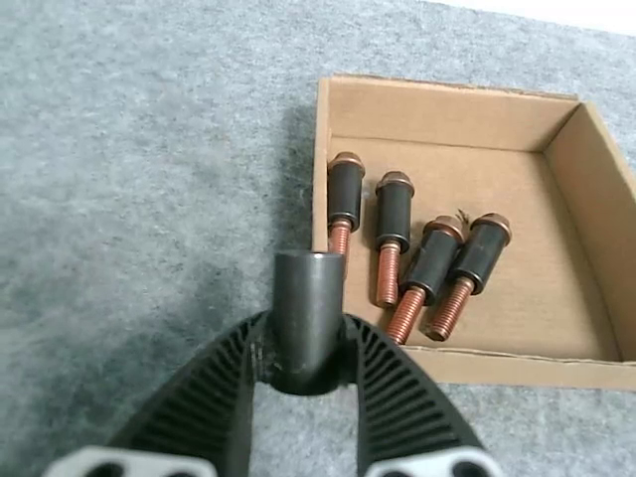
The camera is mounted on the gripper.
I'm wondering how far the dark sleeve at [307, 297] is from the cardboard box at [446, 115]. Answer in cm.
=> 18.3 cm
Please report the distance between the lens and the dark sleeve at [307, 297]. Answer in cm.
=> 11.4 cm
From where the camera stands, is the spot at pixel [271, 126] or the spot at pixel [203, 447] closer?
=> the spot at pixel [203, 447]
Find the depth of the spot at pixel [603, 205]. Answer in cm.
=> 22.9 cm
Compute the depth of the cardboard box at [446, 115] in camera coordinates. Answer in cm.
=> 25.8 cm
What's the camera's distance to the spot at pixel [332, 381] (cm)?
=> 11.6 cm
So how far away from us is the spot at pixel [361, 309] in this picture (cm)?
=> 20.1 cm
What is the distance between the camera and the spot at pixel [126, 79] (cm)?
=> 27.9 cm
